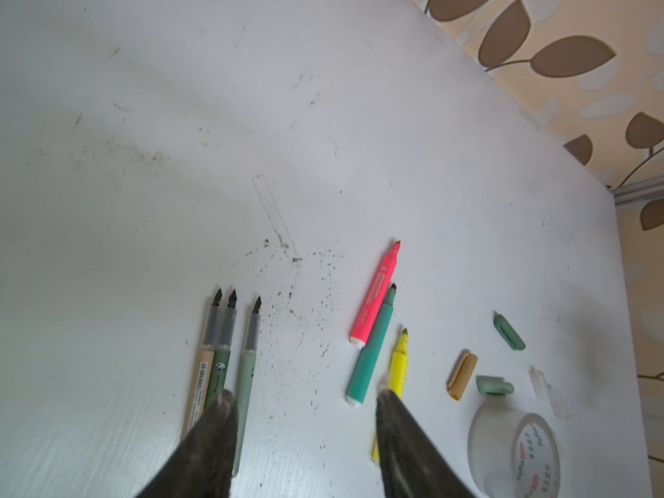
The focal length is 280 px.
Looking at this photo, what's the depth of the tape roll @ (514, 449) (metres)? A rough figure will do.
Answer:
Approx. 0.30 m.
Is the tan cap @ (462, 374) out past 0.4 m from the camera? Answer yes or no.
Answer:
No.
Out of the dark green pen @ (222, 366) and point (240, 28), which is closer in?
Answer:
The dark green pen @ (222, 366).
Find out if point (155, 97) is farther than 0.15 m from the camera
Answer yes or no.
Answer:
Yes.
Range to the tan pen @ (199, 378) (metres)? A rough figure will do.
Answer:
Approx. 0.19 m.
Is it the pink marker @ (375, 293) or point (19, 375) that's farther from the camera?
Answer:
The pink marker @ (375, 293).
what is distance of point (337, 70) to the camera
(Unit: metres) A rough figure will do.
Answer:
Approx. 0.34 m.
